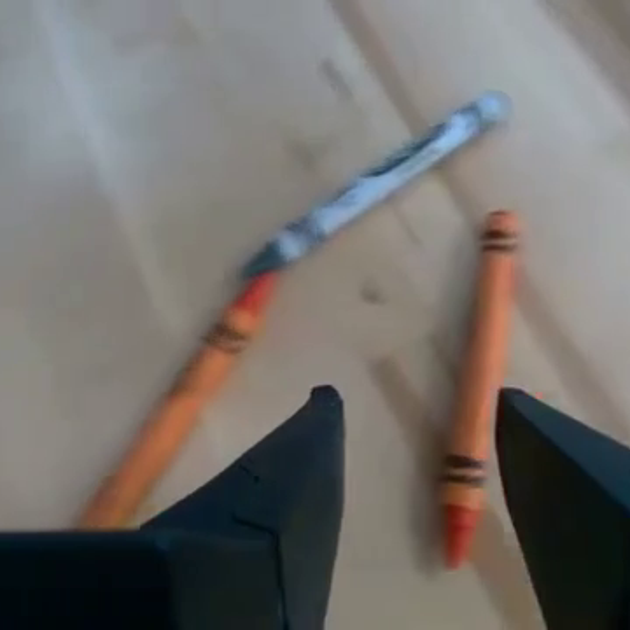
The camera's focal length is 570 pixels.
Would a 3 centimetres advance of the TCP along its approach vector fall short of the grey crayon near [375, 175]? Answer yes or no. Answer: Yes
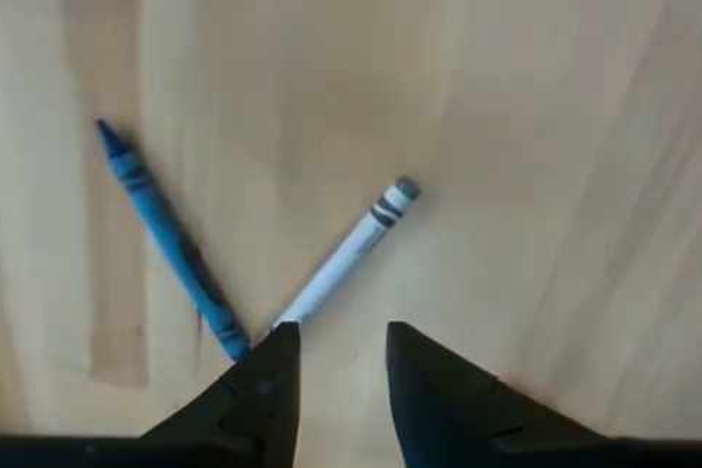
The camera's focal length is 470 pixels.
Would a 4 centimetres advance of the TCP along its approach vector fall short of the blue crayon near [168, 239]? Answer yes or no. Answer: Yes
